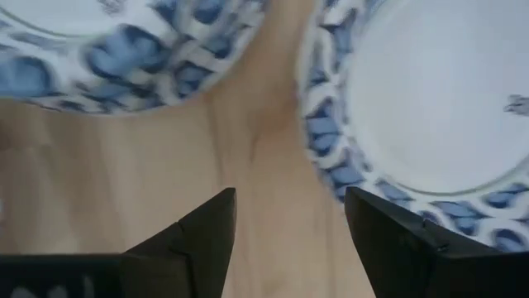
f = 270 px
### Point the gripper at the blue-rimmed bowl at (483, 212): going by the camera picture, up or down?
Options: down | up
down

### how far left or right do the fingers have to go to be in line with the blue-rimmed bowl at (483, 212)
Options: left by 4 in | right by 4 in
right by 4 in

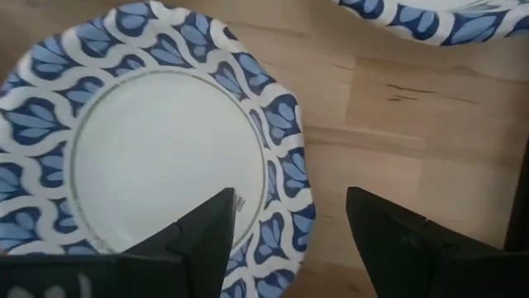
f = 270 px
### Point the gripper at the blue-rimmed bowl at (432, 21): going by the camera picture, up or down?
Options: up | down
up

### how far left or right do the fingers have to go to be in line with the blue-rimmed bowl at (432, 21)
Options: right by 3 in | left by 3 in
right by 3 in

